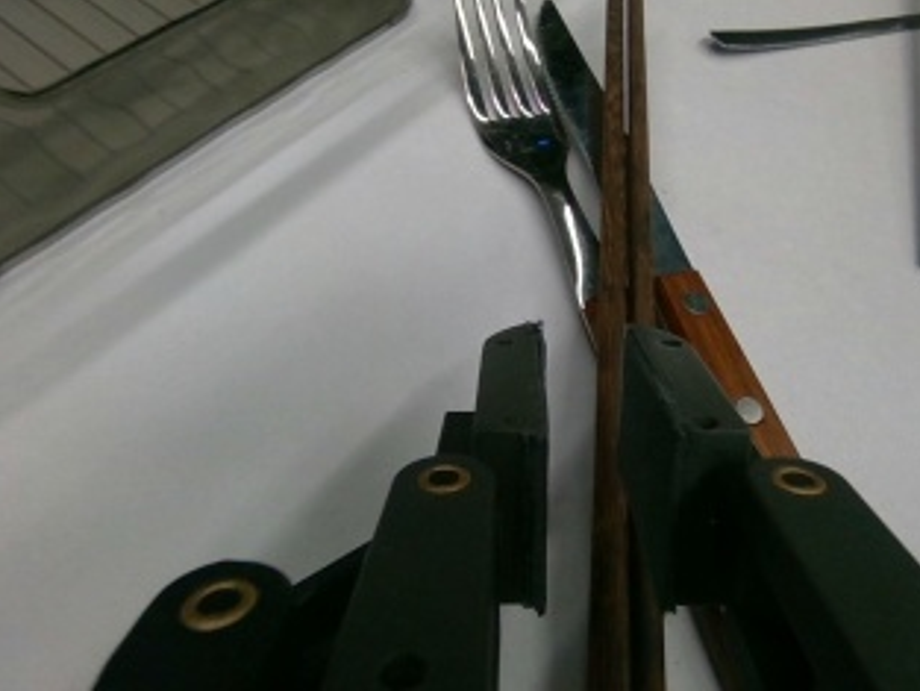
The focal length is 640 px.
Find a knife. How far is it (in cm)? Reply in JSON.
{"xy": [692, 316], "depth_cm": 14.5}
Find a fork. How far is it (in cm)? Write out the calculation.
Position in the image: (501, 69)
Opposite edges: (492, 154), (562, 133)
Apparent span = sqrt((562 - 492)**2 + (154 - 133)**2) = 73 px
Actual span ~ 2.0 cm
Depth = focal length * actual span / apparent span = 640 * 2.0 / 73 = 17.5 cm
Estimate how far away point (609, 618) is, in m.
0.094
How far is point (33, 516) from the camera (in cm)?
11.7
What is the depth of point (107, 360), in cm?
13.3
